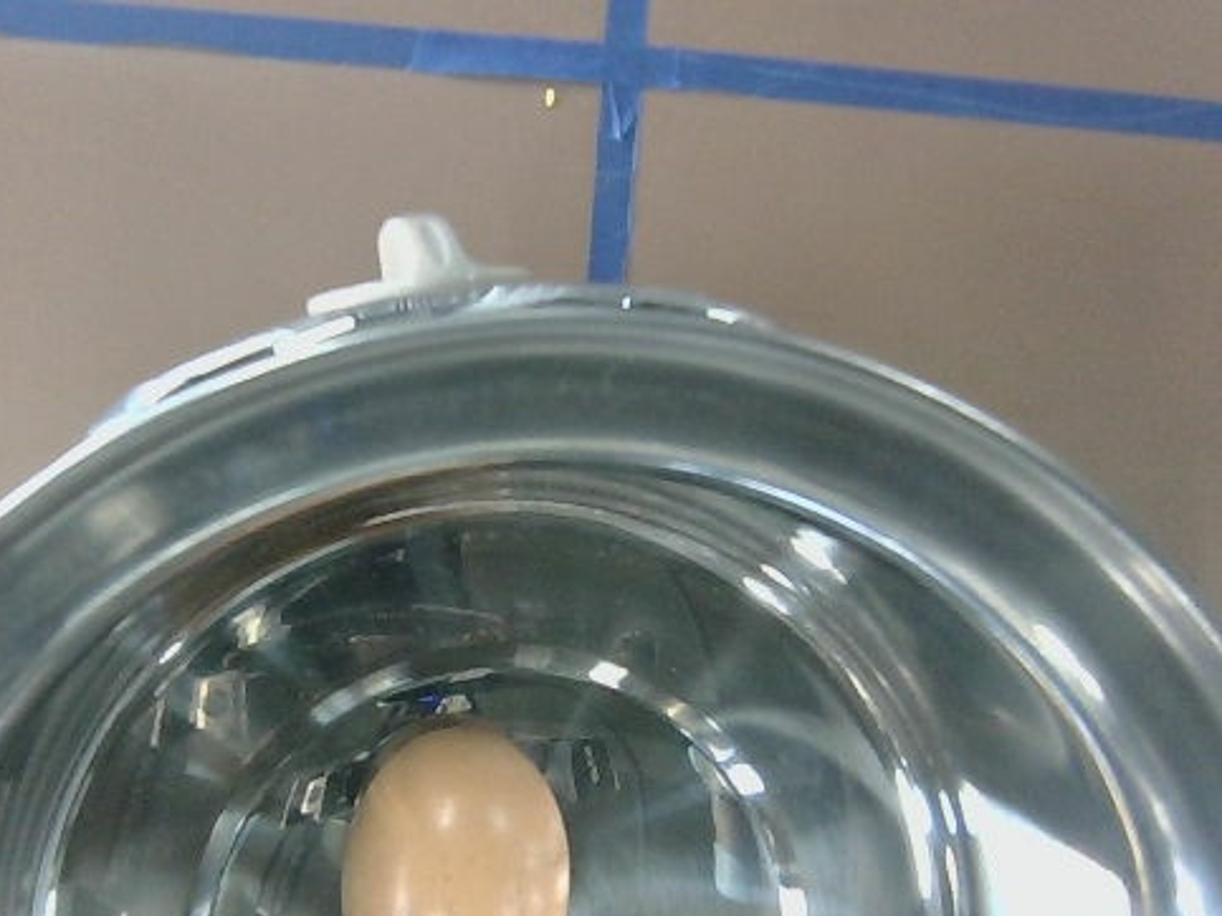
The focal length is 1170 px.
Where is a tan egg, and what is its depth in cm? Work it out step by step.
Position in the image: (456, 874)
Endpoints: (342, 884), (567, 884)
Size in the image = 567 − 342 = 225 px
True size ≈ 4.2 cm
Distance = focal length × true size ÷ size in the image = 1170 × 4.2 ÷ 225 = 21.8 cm
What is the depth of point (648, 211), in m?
0.278
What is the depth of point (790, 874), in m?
0.246
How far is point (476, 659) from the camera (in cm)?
23.4
